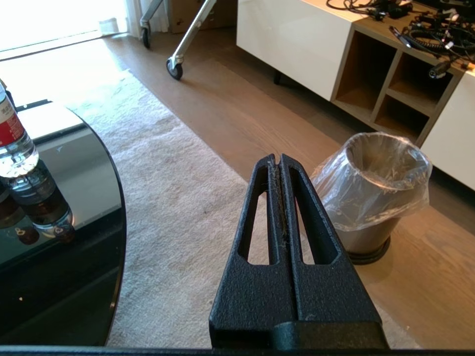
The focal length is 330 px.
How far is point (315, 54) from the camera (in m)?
1.235
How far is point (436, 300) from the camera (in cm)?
84.7
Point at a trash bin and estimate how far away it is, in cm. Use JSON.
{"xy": [371, 179], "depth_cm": 70.2}
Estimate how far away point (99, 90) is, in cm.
143.7
